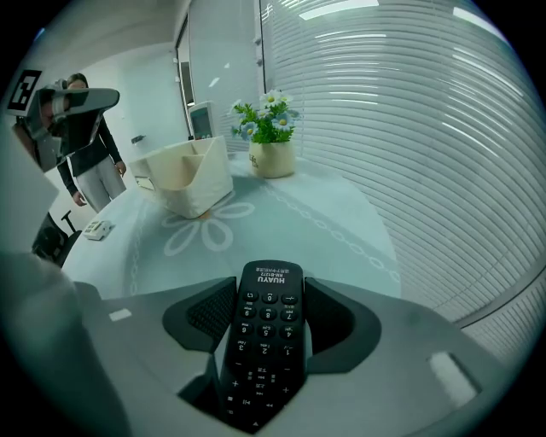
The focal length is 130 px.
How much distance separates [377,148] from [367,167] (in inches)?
2.46

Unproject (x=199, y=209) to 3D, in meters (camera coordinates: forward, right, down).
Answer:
(0.188, -0.118, -0.011)

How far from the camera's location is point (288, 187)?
258 mm

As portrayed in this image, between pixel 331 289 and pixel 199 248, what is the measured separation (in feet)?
0.489

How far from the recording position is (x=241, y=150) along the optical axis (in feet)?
2.389

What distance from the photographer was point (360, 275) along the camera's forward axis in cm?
11.0

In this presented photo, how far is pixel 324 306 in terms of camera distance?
0.206 ft

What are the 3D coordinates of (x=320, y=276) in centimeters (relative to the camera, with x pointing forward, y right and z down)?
(11.4, 4.5, 5.9)

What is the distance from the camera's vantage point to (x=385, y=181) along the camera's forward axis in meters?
0.283

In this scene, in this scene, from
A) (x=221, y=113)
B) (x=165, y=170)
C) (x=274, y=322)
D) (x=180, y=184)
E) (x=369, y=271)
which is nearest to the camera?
(x=274, y=322)

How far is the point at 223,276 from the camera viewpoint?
11.8cm

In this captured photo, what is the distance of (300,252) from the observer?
0.452ft

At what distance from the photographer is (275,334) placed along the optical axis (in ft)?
0.220

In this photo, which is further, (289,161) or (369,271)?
(289,161)

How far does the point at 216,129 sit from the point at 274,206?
0.171 m

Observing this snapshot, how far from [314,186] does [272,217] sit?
5.09 inches

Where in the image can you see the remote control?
(264, 341)

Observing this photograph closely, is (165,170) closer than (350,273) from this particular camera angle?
No
